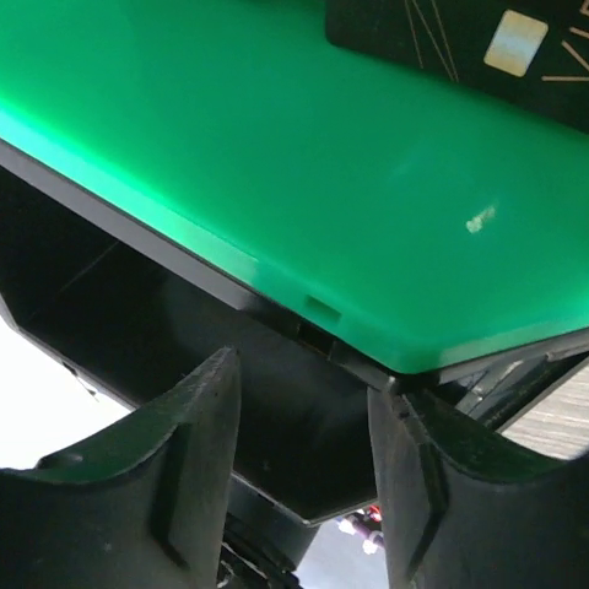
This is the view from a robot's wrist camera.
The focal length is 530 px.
the bright green hard-plastic bin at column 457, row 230 L-R distance from jaws = 2.9 cm right
